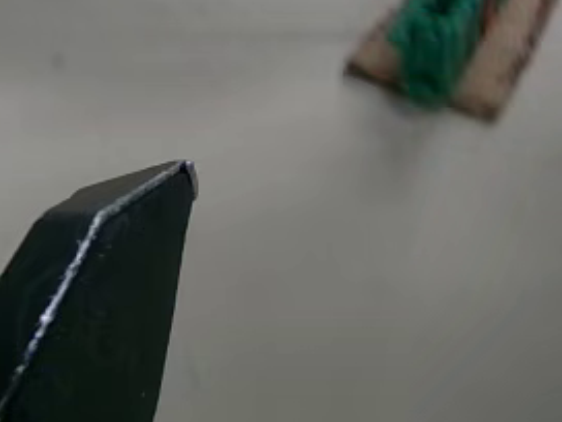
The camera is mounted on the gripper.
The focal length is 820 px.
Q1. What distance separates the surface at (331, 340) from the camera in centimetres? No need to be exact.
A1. Looks like 11 cm.

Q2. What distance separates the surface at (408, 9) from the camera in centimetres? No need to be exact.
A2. Looks like 13 cm.

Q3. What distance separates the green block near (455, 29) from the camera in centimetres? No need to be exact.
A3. Looks like 12 cm.

